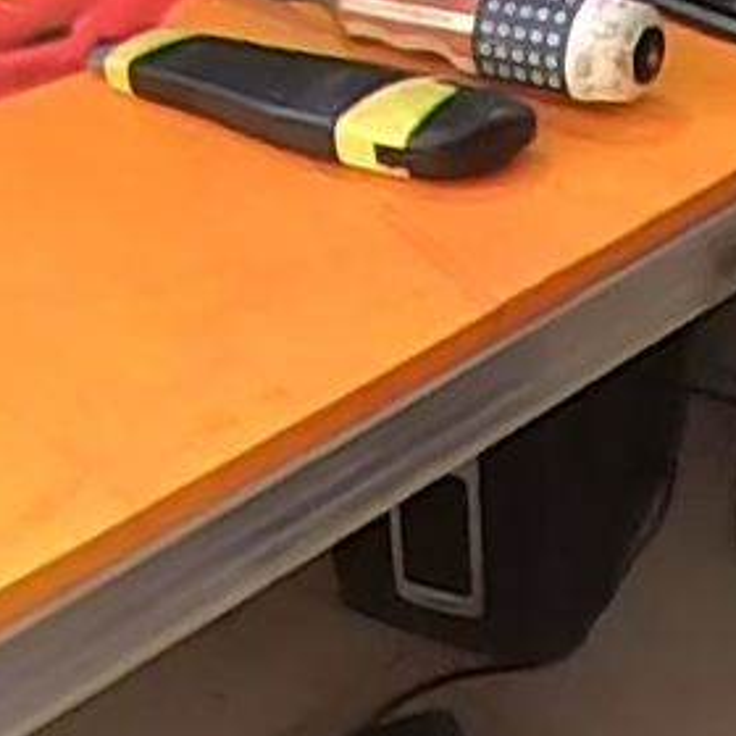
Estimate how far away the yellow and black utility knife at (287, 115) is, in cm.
46.3
